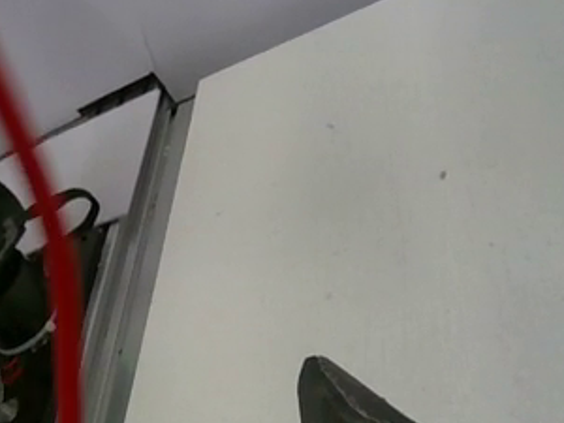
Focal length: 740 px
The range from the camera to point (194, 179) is 59.7 centimeters.
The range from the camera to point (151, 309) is 50.1 centimeters.
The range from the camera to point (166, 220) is 58.2 centimeters.
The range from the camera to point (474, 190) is 44.7 centimeters.
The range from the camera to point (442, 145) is 49.0 centimeters.
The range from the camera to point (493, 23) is 56.2 centimeters.
